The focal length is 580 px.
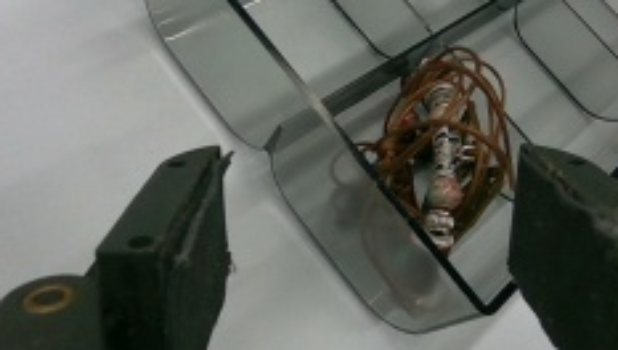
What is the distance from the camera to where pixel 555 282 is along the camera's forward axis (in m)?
0.086

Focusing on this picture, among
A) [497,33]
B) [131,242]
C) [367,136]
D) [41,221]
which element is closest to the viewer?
[131,242]

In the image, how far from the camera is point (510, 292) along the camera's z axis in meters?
0.113

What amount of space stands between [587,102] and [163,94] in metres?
0.152

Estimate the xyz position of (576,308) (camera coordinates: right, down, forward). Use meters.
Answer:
(0.038, 0.019, 0.081)

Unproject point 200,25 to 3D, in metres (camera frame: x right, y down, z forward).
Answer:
(-0.027, -0.038, 0.145)

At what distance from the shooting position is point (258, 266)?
0.507 ft

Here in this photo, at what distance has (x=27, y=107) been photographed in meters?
0.153

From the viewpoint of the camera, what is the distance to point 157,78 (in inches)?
6.60

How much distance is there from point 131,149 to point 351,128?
0.211 ft

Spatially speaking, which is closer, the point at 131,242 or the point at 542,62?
the point at 131,242

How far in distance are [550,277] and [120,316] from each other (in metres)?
0.062

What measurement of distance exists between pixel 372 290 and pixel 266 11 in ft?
0.317

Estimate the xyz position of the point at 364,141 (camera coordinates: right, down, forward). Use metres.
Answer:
(0.017, -0.010, 0.175)

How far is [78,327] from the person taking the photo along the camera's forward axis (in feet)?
0.210

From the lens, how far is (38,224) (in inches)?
5.58

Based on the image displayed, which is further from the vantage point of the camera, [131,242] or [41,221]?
[41,221]

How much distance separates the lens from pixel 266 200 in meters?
0.163

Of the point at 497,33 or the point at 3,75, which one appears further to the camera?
the point at 497,33

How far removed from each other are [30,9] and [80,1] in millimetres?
14

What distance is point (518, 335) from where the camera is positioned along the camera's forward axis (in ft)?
0.560

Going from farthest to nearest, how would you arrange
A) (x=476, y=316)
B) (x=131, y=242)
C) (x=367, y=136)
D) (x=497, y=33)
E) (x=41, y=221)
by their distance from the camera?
(x=497, y=33)
(x=367, y=136)
(x=41, y=221)
(x=476, y=316)
(x=131, y=242)

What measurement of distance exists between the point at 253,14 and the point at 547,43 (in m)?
0.109
